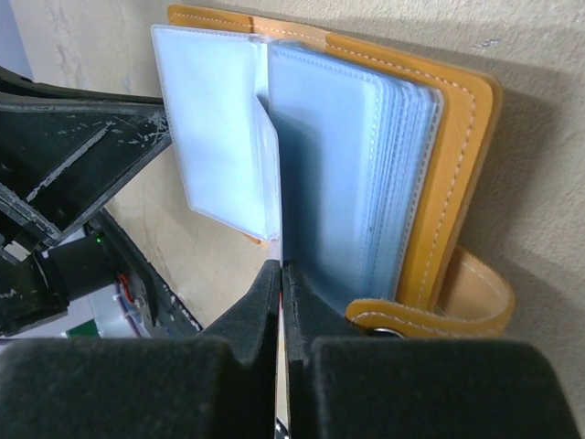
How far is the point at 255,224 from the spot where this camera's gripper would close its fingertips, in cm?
2.5

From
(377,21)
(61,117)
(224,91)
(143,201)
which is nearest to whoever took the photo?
(377,21)

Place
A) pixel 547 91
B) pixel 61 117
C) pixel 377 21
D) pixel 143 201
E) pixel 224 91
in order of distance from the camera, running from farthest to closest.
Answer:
pixel 143 201
pixel 61 117
pixel 224 91
pixel 377 21
pixel 547 91

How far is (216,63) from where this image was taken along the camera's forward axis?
14.7cm

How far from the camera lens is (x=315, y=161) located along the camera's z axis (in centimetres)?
12.0

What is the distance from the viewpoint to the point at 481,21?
0.298 ft

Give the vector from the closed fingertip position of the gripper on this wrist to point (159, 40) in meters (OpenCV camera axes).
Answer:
(-0.049, -0.089, 0.009)

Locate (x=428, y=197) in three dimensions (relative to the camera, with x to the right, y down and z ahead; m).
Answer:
(0.033, -0.005, 0.098)

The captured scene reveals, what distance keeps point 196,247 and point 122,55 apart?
13.6cm

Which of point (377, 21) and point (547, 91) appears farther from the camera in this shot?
point (377, 21)

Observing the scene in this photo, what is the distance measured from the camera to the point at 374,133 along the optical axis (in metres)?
0.10

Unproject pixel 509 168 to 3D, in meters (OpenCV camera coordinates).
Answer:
(0.053, -0.012, 0.097)

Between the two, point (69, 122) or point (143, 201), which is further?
point (143, 201)

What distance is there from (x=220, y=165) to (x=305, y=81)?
66mm

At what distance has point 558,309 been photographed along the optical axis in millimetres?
100

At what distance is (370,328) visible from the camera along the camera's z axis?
9.8 cm

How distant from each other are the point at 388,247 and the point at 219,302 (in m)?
0.19

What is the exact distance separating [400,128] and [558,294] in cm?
5.7

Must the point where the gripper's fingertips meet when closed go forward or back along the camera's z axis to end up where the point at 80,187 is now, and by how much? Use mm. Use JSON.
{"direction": "forward", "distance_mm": 40}

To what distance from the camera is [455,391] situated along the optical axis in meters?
0.03

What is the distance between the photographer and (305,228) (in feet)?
0.43

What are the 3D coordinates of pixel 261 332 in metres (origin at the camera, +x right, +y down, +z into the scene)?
(-0.006, 0.023, 0.080)

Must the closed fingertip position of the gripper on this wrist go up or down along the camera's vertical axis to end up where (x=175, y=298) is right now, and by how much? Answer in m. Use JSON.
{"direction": "down", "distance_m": 0.054}

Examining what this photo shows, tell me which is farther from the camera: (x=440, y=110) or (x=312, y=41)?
(x=312, y=41)

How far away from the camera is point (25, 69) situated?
547 millimetres

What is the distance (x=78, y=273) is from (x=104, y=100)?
0.29 meters

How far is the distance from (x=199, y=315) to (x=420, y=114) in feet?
0.91
